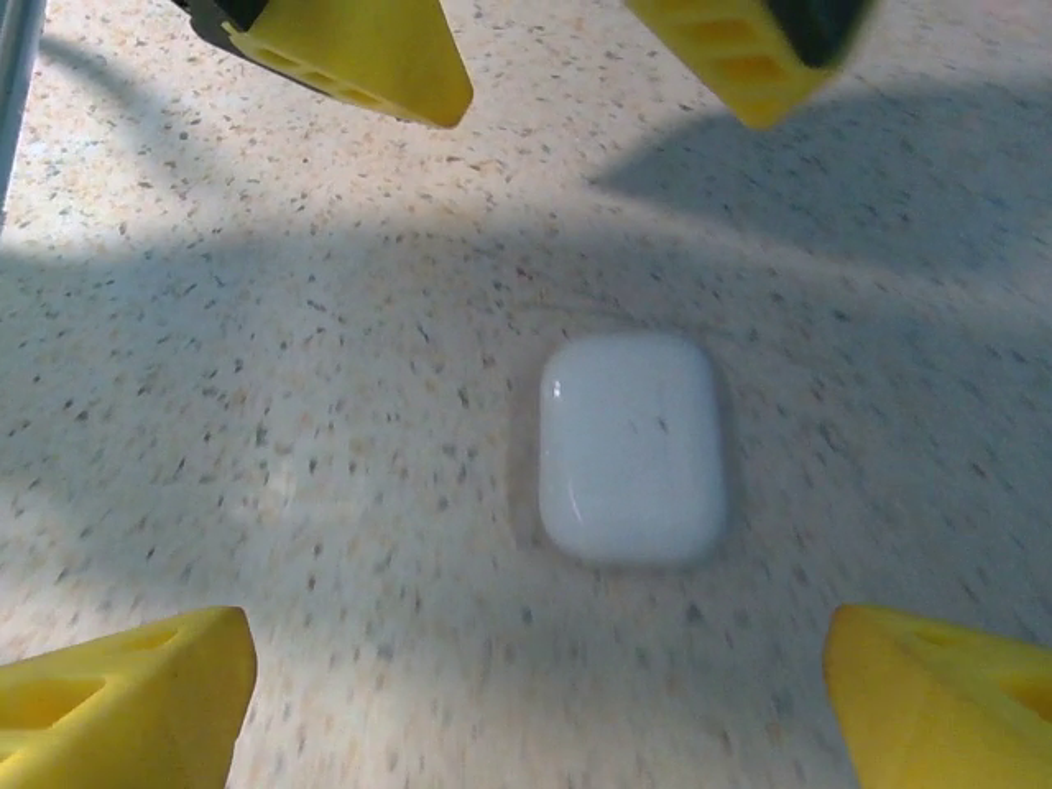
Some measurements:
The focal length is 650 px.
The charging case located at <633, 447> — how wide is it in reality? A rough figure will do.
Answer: approx. 0.04 m
